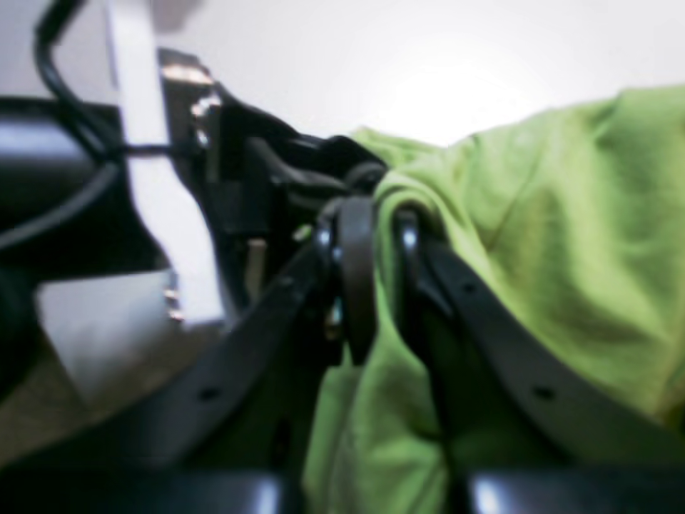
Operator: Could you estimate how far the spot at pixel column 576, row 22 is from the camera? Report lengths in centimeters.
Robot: 21.6
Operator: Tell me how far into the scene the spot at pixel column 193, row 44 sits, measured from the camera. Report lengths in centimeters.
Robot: 27.4
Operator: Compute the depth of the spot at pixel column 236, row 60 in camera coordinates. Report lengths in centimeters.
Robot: 26.2
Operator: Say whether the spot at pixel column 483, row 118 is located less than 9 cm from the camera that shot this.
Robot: no
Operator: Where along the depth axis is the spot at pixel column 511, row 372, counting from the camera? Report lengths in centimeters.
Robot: 5.9
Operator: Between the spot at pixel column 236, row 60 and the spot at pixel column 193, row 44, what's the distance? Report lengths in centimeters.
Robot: 3.7
